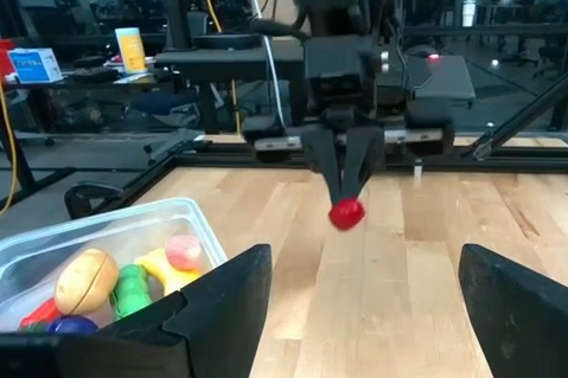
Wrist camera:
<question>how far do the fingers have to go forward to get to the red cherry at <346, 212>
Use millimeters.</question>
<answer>Roughly 147 millimeters.</answer>
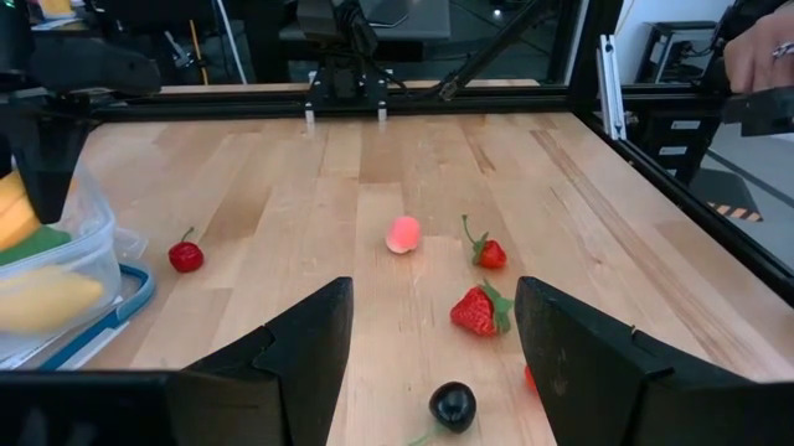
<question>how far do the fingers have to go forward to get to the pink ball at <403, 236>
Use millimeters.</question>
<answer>Roughly 219 millimeters.</answer>
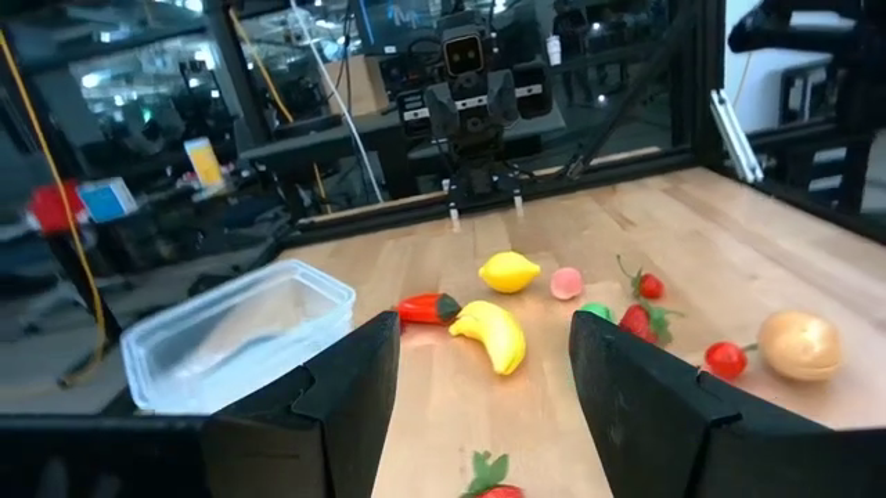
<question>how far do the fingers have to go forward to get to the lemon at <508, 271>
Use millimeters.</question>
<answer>Roughly 330 millimeters.</answer>
